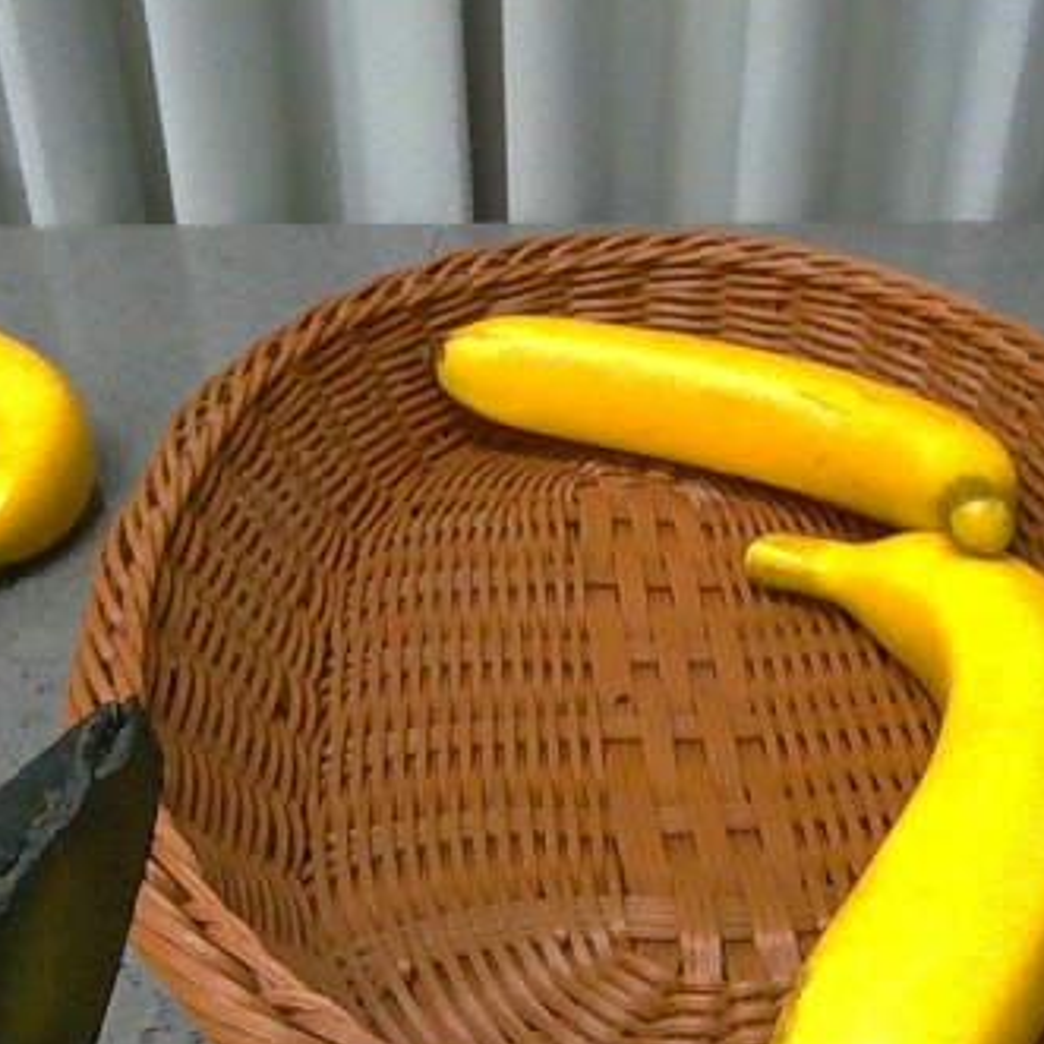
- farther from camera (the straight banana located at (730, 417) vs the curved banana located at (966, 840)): The straight banana.
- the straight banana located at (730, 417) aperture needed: 4 centimeters.
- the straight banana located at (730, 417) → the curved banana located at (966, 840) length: 17 centimeters.
